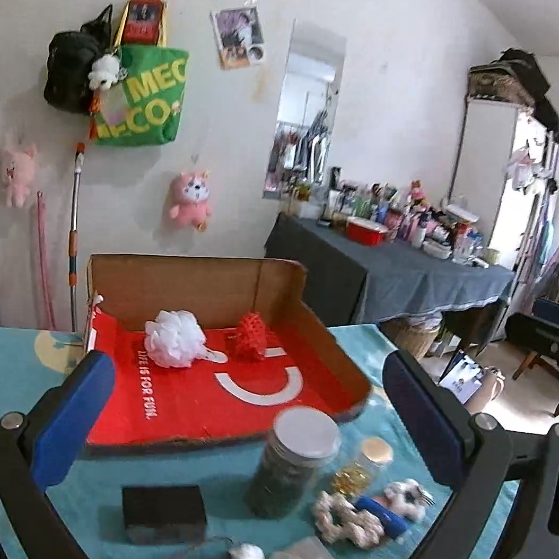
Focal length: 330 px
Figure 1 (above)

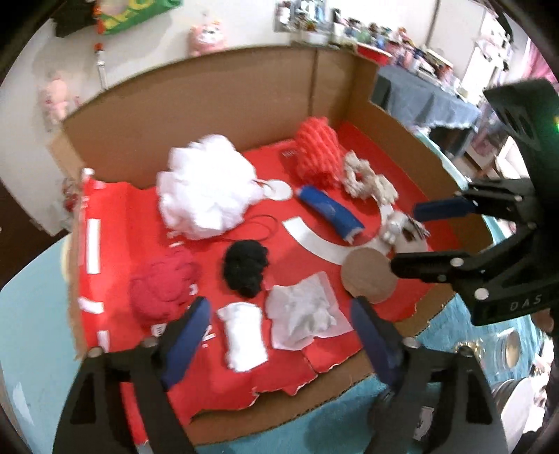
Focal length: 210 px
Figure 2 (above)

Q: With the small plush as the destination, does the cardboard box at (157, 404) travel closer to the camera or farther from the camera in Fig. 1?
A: Farther
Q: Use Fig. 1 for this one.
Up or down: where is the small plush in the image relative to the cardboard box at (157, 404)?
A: Up
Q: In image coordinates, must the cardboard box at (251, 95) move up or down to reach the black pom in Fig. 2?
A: Down
